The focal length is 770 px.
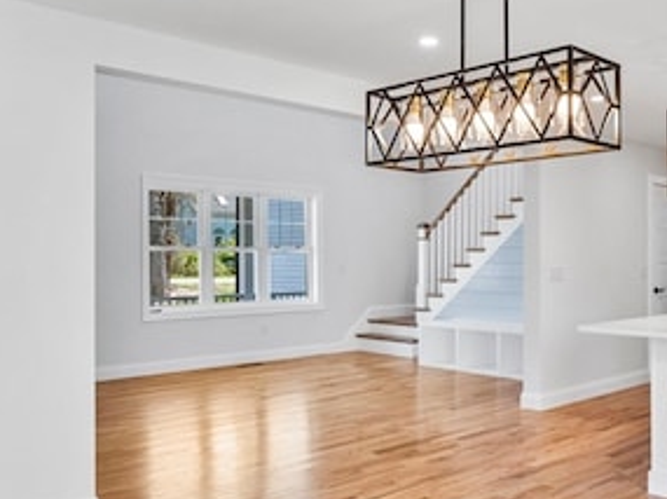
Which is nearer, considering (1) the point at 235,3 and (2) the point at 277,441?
(1) the point at 235,3

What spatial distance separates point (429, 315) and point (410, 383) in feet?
4.60

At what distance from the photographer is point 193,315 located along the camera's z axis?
9.07 m

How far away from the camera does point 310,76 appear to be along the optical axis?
4.87 m

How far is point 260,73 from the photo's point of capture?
4.65 metres

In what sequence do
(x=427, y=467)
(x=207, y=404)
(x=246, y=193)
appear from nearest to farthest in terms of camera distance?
(x=427, y=467)
(x=207, y=404)
(x=246, y=193)

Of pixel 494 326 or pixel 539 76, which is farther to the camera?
pixel 494 326

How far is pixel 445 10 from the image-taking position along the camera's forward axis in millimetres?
3686

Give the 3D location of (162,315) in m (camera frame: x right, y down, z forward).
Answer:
(-1.81, 0.73, 8.90)

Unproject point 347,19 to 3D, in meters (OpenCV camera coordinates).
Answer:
(0.09, -1.13, 3.87)

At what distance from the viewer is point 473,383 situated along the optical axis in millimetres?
7540

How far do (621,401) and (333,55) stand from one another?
3.93 metres

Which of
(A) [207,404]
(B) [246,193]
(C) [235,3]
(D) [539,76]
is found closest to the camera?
(D) [539,76]

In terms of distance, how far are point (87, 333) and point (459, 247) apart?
601 cm

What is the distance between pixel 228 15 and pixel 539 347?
146 inches

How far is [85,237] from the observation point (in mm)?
3971

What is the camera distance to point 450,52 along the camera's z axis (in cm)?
446

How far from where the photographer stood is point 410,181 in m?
11.0

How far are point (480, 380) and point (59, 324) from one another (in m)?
4.76

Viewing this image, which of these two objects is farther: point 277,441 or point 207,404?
point 207,404

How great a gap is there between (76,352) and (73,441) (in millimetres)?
428

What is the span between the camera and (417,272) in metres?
10.4

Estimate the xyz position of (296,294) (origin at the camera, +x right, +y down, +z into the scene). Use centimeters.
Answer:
(-42, 57, 1008)
